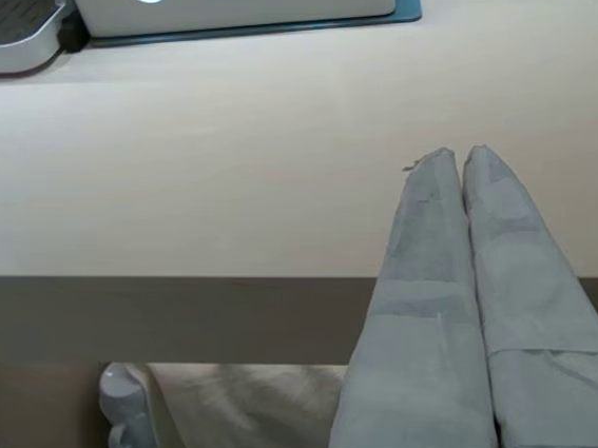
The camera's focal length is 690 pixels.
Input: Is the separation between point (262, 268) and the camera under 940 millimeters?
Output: yes
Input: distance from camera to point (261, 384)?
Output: 761 millimeters
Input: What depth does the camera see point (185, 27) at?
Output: 637 millimeters
